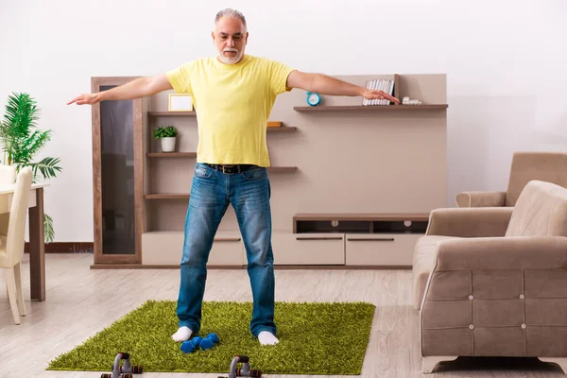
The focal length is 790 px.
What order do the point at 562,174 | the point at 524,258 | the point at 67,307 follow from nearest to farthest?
1. the point at 524,258
2. the point at 67,307
3. the point at 562,174

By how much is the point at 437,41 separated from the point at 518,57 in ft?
2.30

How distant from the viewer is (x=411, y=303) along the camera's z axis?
4875 mm

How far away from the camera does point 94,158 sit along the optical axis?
650cm

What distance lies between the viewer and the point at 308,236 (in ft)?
20.8

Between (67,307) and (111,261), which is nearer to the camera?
(67,307)

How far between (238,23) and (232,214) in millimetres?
3350

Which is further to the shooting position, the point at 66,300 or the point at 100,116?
the point at 100,116

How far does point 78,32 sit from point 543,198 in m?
4.96

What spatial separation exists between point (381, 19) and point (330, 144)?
1.26 m

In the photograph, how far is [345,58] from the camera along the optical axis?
22.8 feet

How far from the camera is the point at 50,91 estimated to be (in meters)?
7.30

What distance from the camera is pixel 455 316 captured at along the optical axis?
10.9 ft

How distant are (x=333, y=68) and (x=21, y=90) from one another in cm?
289

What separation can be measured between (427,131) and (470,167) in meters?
0.70

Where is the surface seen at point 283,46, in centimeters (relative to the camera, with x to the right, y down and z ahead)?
(0, -126, 701)

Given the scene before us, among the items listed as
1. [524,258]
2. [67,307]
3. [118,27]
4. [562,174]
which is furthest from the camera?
[118,27]

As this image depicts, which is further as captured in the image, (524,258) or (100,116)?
(100,116)

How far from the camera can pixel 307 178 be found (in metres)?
6.62

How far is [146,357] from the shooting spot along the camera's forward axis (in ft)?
11.7

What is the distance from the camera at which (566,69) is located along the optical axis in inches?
265

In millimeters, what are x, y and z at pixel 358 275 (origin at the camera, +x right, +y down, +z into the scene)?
(570, 656, 6020)

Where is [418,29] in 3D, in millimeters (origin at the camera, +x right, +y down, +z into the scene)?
(1167, -1380, 6875)
